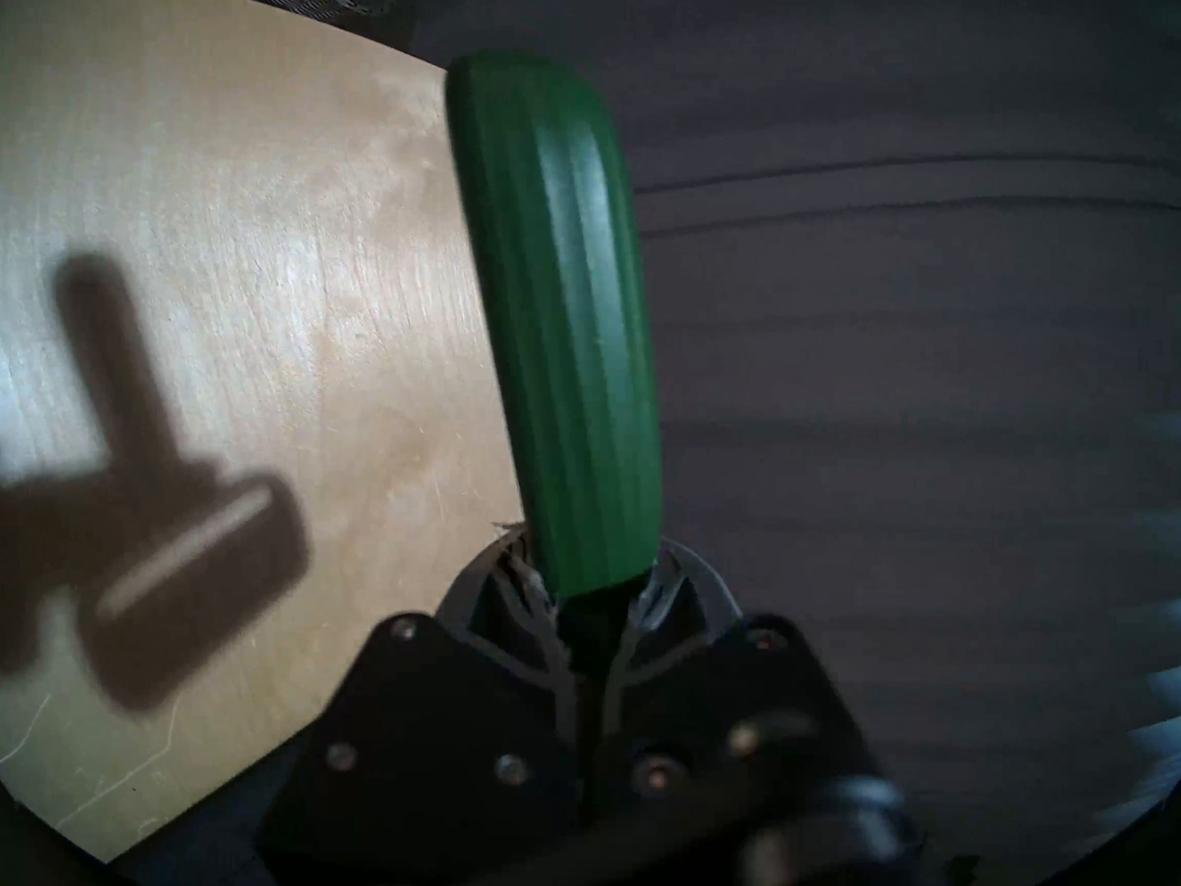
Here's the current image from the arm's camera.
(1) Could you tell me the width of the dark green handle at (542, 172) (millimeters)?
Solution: 24 mm.
